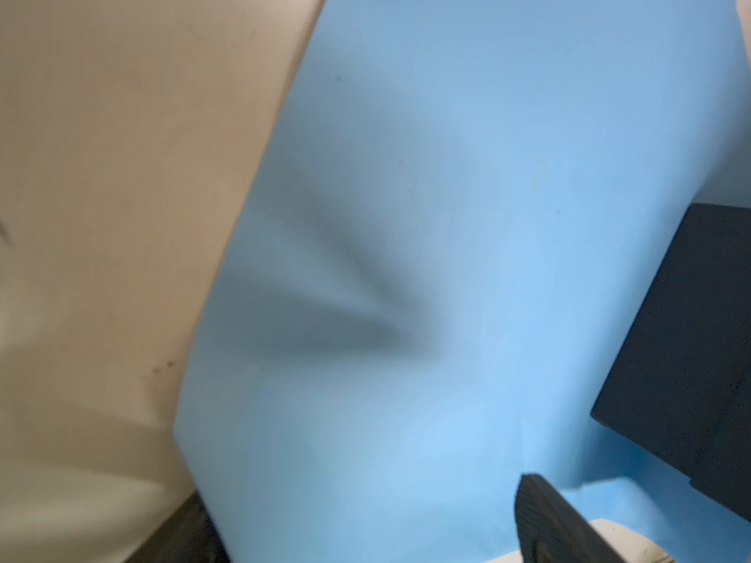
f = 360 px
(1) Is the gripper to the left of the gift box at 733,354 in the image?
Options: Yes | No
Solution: Yes
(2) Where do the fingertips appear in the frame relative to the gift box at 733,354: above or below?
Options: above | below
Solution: below
